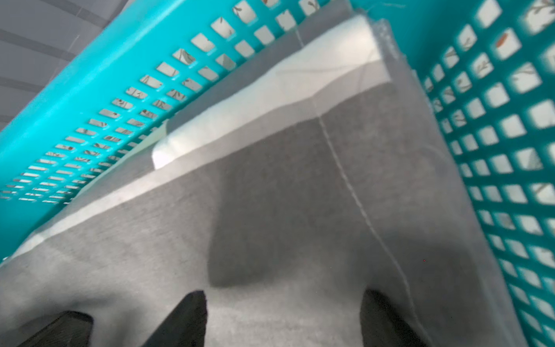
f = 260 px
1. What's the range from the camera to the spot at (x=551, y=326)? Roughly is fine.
About 9 cm.
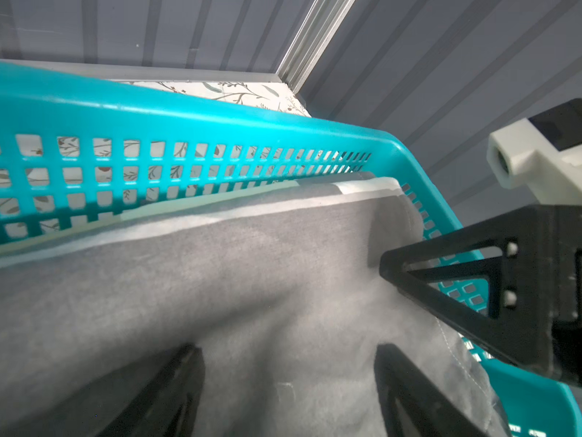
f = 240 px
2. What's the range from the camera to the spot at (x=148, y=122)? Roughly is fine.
About 10 cm.
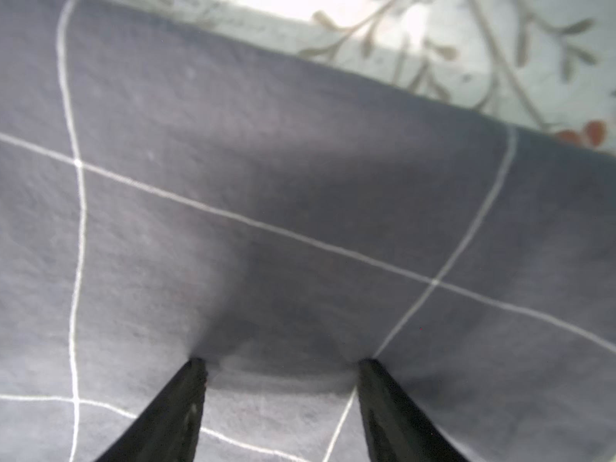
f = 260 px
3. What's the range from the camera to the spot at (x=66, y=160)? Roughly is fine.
About 6 cm.
